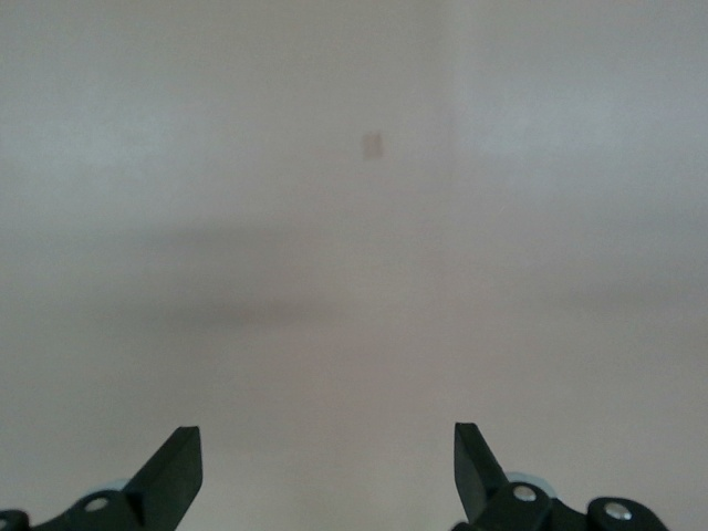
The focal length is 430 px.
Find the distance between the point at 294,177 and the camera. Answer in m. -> approximately 0.53 m
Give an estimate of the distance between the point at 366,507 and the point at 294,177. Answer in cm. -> approximately 49 cm
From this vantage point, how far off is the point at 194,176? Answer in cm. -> approximately 53 cm
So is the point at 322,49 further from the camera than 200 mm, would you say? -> yes
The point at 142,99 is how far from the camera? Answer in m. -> approximately 0.51 m
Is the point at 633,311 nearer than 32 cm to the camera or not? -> no
